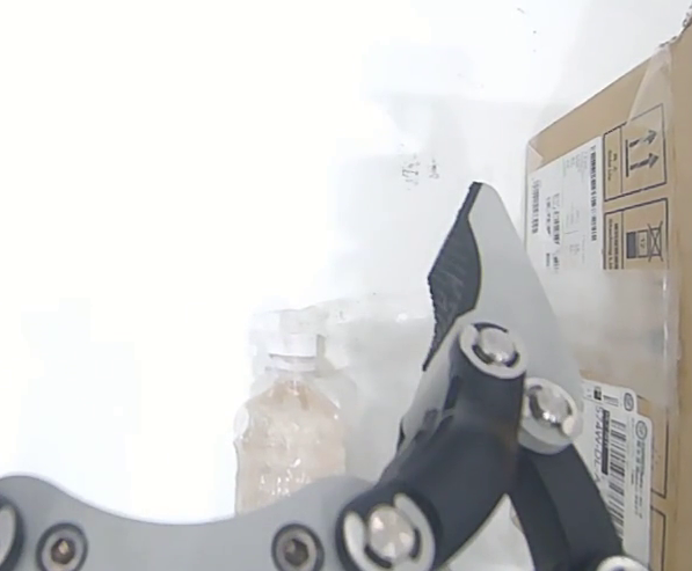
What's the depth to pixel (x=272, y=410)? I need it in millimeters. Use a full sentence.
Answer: The z-distance from the camera to pixel (x=272, y=410) is 353 millimeters.
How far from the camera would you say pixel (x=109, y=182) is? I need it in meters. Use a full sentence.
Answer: The camera sees pixel (x=109, y=182) at a depth of 0.373 meters.
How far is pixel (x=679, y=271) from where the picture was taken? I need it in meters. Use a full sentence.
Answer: The camera sees pixel (x=679, y=271) at a depth of 0.222 meters.
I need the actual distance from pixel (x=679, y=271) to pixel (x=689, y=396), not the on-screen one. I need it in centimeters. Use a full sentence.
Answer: In the real scene, pixel (x=679, y=271) and pixel (x=689, y=396) are separated by 4.1 centimeters, point to point.
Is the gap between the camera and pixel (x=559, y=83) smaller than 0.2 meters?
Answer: no
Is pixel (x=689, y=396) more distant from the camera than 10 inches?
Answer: no
